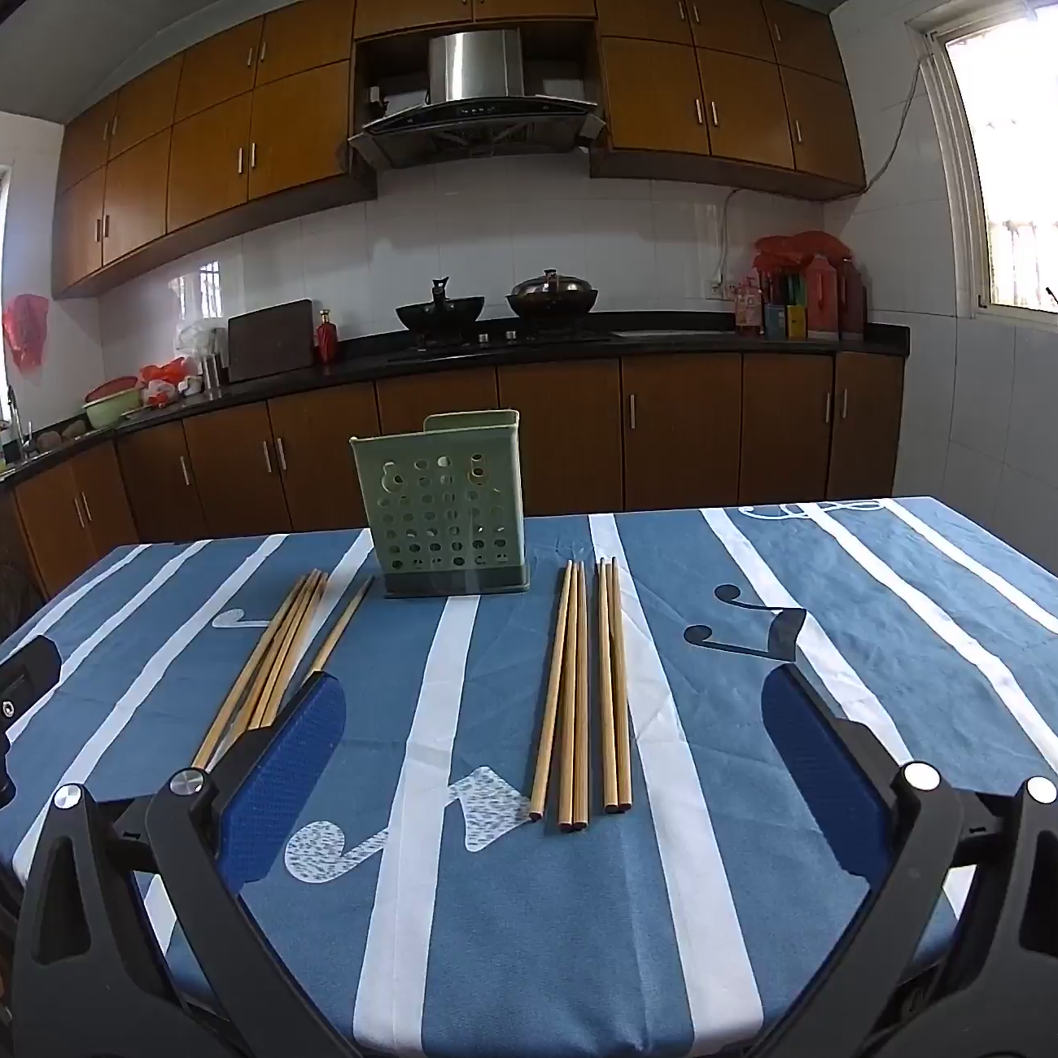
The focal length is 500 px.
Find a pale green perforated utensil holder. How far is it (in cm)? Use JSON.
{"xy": [440, 494], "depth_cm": 39.0}
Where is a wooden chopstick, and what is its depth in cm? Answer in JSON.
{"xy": [562, 611], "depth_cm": 38.4}
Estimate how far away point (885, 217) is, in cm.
140.7
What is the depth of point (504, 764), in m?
0.254
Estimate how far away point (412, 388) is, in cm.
145.7
